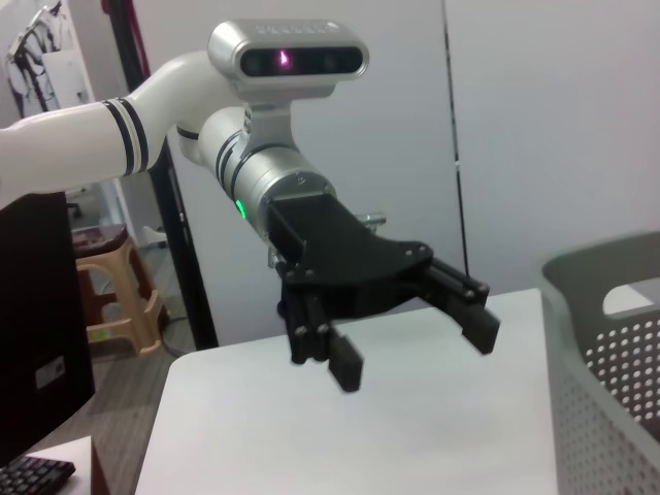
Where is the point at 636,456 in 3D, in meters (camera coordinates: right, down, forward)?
(0.151, 0.103, 0.318)

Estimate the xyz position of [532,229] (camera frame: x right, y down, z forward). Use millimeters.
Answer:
(274, -31, 875)

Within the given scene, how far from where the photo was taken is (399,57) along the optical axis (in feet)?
2.63

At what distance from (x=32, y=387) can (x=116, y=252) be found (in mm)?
1360

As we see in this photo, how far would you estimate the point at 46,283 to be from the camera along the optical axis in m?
0.84

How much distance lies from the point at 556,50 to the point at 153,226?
2683 mm

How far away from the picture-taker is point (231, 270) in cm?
89.7

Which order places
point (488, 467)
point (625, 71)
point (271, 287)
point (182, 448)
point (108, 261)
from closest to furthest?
point (488, 467)
point (182, 448)
point (625, 71)
point (271, 287)
point (108, 261)

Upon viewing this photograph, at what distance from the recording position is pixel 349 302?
0.34m

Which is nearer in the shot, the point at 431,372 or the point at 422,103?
the point at 431,372

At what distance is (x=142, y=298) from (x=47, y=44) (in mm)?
1138

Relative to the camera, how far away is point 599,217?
2.812 ft

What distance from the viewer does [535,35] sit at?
782mm

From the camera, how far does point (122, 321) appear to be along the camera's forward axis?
219.2 centimetres

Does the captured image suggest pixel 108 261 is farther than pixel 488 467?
Yes

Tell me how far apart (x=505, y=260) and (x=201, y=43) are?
50.4 centimetres

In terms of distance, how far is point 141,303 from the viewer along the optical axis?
2223mm

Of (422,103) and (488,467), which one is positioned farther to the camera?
(422,103)

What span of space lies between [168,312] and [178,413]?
75.49 inches

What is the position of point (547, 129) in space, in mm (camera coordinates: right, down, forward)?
(276, -160, 823)

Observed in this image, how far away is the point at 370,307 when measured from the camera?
349 millimetres

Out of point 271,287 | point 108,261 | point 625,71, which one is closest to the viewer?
point 625,71

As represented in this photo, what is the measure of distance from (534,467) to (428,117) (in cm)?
47.6
